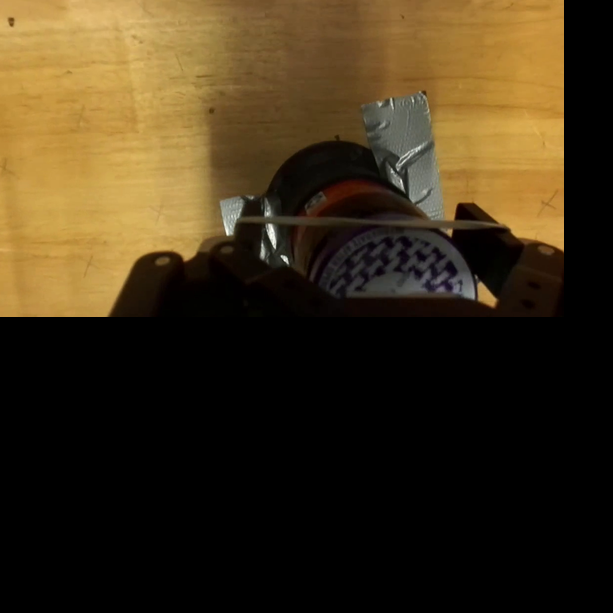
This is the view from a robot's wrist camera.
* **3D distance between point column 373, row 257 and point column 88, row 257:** 22.7 centimeters.
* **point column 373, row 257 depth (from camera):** 13.9 centimeters.
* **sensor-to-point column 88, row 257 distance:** 27.4 centimeters.
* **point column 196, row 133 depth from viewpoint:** 26.3 centimeters.
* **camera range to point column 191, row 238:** 27.4 centimeters.
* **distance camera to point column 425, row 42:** 25.8 centimeters.
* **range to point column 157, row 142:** 26.3 centimeters.
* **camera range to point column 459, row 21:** 25.6 centimeters.
